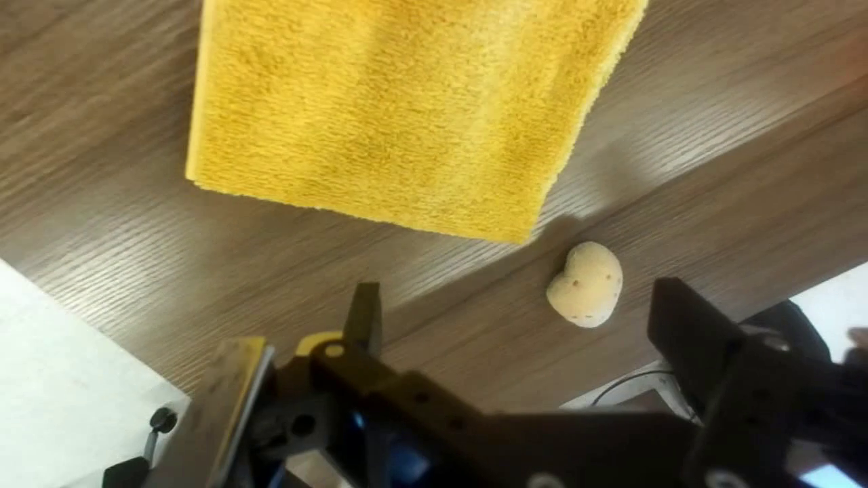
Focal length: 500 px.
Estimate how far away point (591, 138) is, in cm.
27.4
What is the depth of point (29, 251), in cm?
25.5
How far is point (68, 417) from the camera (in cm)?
128.5
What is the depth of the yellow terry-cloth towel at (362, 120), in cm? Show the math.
Real size ≈ 19.2 cm
Opposite edges: (192, 120), (582, 120)
Apparent size = 582 - 192 = 390 px
Distance = focal length · real size / apparent size = 500 · 19.2 / 390 = 24.6 cm
